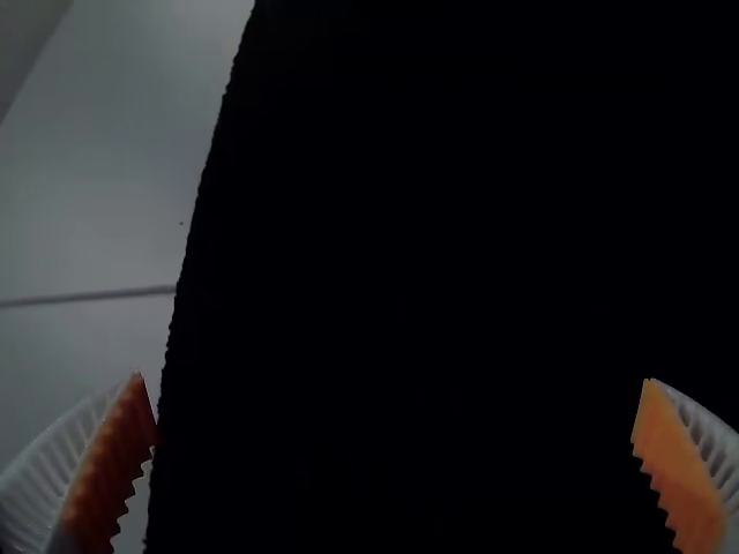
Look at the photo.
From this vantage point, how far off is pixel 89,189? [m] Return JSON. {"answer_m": 0.362}
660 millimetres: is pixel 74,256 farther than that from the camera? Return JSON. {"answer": false}
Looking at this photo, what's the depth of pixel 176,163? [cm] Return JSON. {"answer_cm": 35.4}
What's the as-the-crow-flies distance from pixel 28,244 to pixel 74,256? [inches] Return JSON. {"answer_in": 2.1}
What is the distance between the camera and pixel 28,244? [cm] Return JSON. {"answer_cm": 35.0}
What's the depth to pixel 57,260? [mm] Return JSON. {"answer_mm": 336}
